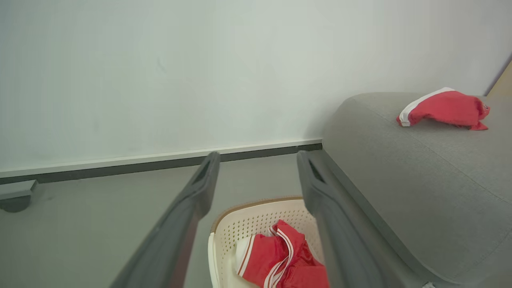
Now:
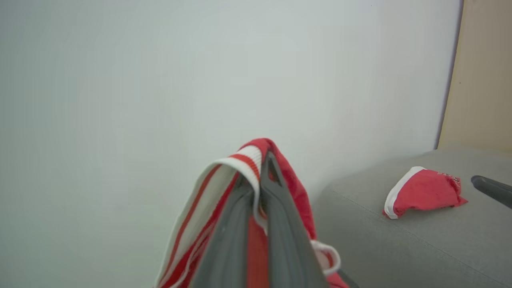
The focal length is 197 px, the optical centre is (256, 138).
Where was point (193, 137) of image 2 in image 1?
[228, 10]
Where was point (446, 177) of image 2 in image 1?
[476, 99]
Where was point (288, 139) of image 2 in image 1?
[324, 39]
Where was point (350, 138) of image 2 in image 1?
[390, 56]
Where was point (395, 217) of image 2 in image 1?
[407, 124]
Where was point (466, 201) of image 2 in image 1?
[486, 128]
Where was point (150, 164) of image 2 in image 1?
[186, 30]
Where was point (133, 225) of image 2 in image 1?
[169, 87]
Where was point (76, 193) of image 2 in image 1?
[123, 43]
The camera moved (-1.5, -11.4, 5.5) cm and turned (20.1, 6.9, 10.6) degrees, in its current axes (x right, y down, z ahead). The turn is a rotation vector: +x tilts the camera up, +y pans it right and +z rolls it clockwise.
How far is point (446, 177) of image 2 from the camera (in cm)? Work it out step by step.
Same point in image 1: (476, 99)
Lens distortion: too large to triangulate
Depth by eye ~ 48.5 cm
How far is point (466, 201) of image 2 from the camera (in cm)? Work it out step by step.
Same point in image 1: (486, 128)
Lens distortion: too large to triangulate
Depth by eye ~ 47.4 cm
